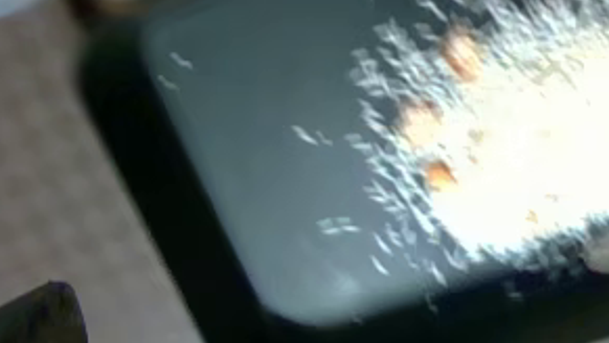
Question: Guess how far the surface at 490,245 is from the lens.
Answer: 29.3 centimetres

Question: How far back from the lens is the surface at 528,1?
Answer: 25.3 centimetres

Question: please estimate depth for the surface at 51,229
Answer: 33.5 centimetres

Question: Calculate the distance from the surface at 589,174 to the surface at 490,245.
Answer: 5.3 centimetres

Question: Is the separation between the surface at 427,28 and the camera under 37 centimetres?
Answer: yes

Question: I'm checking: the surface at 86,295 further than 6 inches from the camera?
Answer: yes

